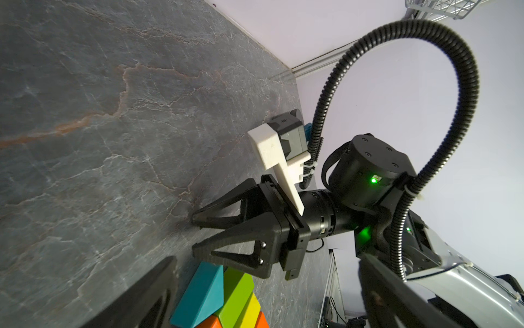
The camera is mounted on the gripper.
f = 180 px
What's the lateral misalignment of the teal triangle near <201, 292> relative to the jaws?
Left: 6.0 cm
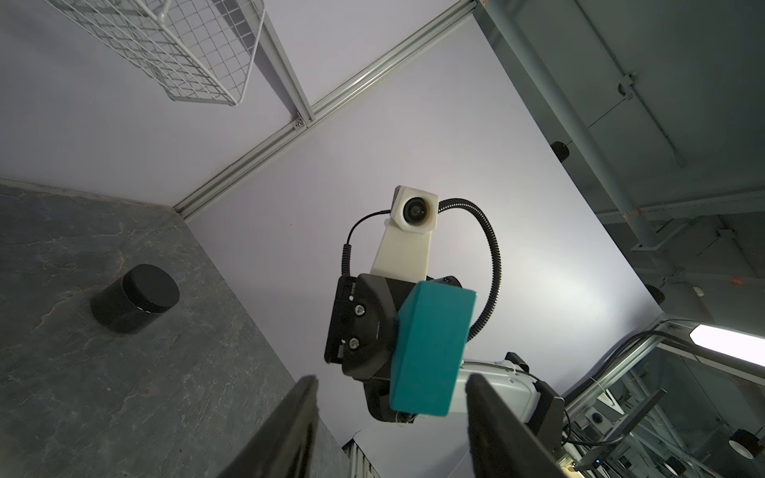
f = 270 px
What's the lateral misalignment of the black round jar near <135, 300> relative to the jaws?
Left: 32.0 cm
